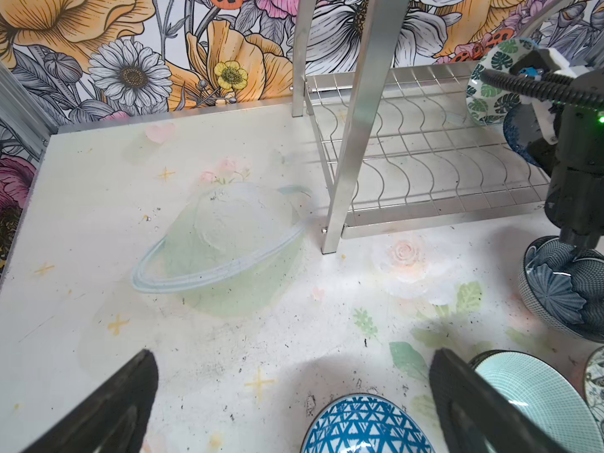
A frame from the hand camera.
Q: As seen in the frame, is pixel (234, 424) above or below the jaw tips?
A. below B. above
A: A.
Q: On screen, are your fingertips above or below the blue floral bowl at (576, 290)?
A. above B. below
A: B.
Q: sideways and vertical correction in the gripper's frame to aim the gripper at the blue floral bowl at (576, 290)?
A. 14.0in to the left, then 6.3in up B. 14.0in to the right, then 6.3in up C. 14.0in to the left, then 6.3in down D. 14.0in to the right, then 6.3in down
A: D.
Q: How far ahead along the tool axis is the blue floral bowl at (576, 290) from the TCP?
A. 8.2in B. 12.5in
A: A.
